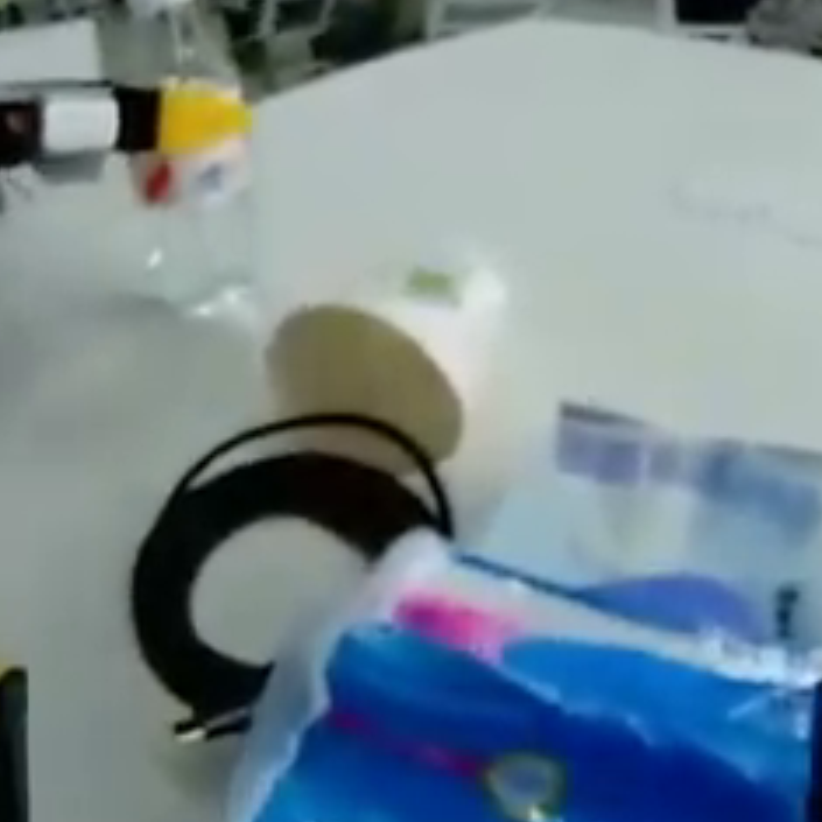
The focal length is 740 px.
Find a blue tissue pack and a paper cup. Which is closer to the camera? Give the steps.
Blue tissue pack: at (522, 806), depth ~ 12.6 cm
Paper cup: at (400, 351), depth ~ 23.4 cm
Comparison: 12.6 < 23.4
Closer: blue tissue pack
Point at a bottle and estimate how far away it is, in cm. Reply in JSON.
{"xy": [197, 187], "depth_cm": 32.7}
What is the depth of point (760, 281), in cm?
36.1
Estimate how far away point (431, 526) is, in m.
0.23
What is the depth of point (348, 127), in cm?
61.7
